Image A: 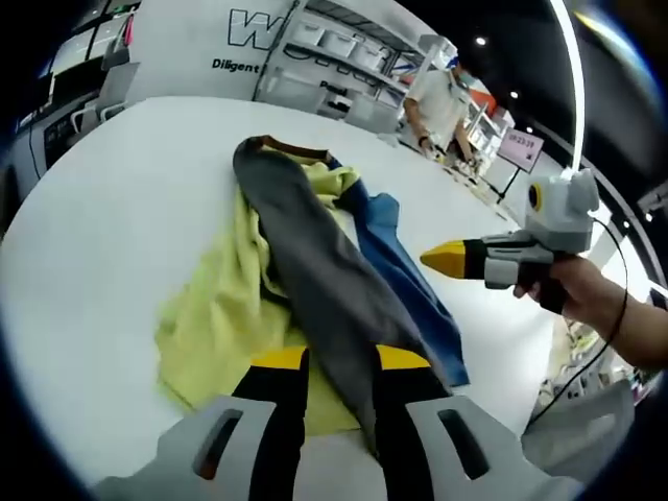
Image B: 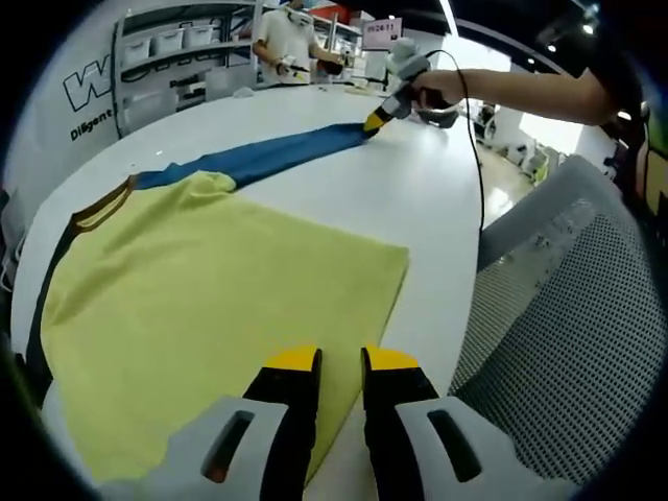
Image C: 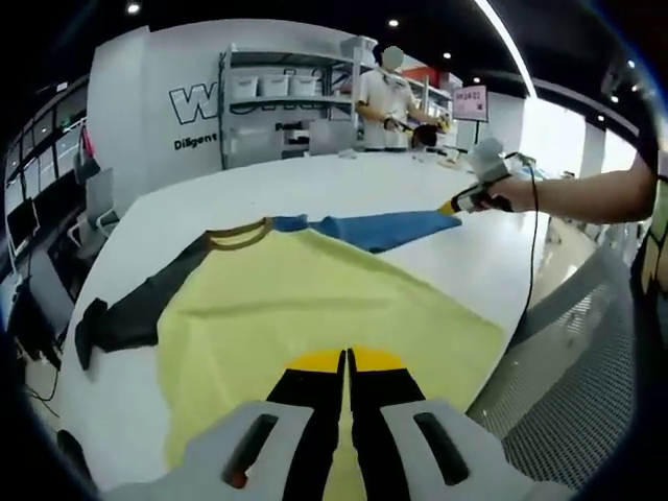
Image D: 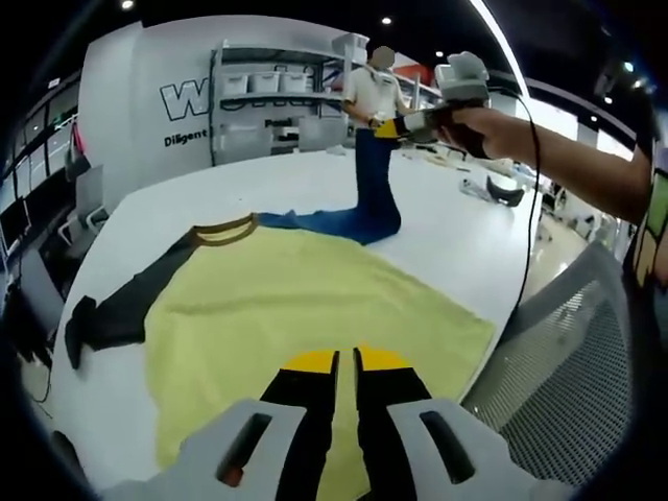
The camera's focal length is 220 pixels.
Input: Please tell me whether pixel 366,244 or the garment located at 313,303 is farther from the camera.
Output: I'd go with pixel 366,244.
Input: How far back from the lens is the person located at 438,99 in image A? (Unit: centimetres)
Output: The depth is 108.1 cm.
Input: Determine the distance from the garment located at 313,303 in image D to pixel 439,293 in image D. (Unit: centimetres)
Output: Looks like 16.5 cm.
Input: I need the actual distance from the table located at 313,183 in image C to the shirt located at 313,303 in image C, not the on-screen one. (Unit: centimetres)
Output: They're about 52.3 cm apart.
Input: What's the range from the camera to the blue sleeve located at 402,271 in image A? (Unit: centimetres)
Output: Maybe 22.3 cm.
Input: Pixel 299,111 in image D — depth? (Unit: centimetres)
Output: Close to 257.3 cm.
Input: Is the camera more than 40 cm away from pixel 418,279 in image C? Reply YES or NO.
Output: NO
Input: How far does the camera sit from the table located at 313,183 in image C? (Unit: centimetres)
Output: 69.4 cm or so.
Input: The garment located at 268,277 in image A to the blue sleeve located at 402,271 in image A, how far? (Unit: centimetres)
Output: 13.7 cm or so.
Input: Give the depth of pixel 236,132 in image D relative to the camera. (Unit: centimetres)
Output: 167.2 cm or so.
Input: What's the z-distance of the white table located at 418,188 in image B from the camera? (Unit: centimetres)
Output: The white table located at 418,188 in image B sits about 27.7 cm away.
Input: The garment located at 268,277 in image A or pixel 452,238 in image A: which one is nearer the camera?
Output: The garment located at 268,277 in image A is nearer the lens.
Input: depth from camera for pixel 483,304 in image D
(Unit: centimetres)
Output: That's 25.1 cm.
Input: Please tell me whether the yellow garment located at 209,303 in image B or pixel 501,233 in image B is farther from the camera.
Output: Pixel 501,233 in image B sits farther back.
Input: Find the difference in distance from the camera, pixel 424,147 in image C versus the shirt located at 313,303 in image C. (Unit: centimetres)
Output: Close to 162.8 cm.
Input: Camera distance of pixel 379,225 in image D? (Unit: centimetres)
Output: Around 40.9 cm.
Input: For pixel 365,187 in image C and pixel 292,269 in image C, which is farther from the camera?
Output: Pixel 365,187 in image C is more distant.
